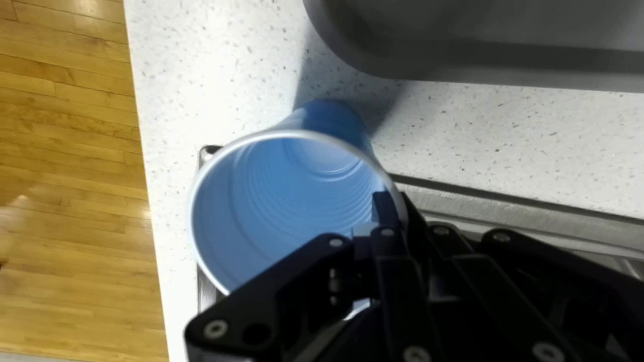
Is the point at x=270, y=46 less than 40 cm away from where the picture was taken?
Yes
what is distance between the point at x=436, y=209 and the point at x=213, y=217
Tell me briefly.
It's about 18.2 cm.
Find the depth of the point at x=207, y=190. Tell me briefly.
Its depth is about 15.6 cm.
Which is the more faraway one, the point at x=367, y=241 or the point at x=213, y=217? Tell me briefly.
Farther: the point at x=213, y=217
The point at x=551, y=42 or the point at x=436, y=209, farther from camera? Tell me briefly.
The more distant is the point at x=436, y=209.
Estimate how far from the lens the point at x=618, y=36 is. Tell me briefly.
The camera is 20.2 cm from the point at x=618, y=36.
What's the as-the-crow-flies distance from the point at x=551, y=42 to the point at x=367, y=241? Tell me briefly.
Estimated: 16.6 cm.
